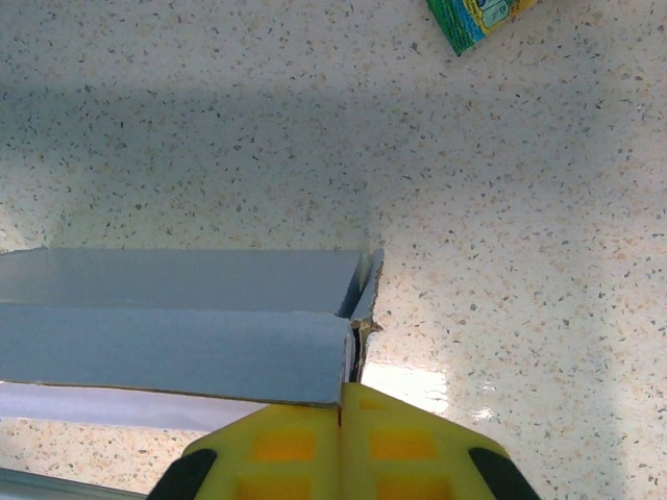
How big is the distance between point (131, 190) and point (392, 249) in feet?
0.519

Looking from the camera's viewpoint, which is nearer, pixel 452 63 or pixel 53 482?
pixel 452 63

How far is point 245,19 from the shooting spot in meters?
0.223

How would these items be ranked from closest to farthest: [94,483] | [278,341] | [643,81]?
1. [278,341]
2. [643,81]
3. [94,483]

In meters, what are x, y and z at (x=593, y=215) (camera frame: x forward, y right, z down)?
(0.214, 0.136, -0.021)

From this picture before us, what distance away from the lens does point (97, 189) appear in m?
0.245

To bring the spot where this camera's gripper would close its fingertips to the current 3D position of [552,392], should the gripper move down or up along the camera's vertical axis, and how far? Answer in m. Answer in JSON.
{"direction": "down", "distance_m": 0.043}

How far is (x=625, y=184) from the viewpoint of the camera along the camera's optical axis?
0.210 m

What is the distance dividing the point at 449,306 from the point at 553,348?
0.201 feet

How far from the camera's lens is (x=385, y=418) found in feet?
0.240

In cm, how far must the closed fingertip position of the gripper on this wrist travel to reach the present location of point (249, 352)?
2.4

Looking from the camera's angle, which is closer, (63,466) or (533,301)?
(533,301)

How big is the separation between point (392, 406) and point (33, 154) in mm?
274

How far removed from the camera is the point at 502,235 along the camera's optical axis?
220mm

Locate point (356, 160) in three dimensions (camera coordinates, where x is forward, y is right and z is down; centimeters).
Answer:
(22.5, 1.2, -5.1)

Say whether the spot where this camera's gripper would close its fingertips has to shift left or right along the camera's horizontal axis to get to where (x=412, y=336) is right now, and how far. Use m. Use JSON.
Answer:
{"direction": "right", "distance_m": 0.043}

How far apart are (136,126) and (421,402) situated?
0.232 meters

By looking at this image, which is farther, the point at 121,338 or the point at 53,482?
the point at 53,482

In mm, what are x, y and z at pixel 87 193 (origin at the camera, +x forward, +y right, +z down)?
(246, -151, -37)

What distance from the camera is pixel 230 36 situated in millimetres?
225

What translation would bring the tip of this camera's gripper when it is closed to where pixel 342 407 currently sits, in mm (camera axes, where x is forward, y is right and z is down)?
(-15, 0, -5)

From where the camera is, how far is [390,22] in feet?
0.703

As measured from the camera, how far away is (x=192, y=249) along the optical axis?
0.239 meters

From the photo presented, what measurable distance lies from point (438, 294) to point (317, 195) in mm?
87

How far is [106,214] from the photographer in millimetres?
246

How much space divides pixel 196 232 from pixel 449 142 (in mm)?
153

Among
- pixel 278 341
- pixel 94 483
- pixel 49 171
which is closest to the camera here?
pixel 278 341
